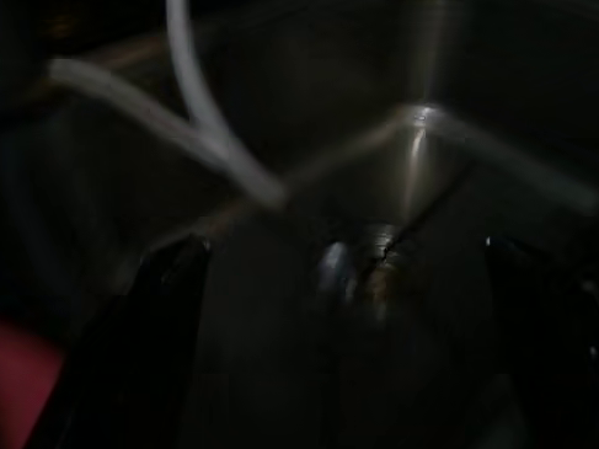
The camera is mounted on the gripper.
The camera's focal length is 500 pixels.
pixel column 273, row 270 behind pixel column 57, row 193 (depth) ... 14.8cm
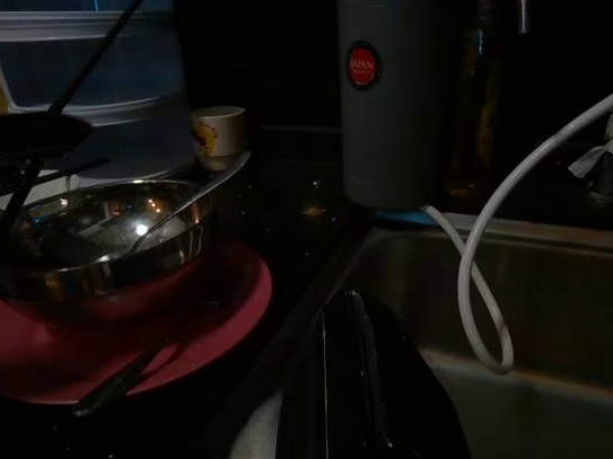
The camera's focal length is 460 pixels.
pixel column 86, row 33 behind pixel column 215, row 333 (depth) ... 20.4cm
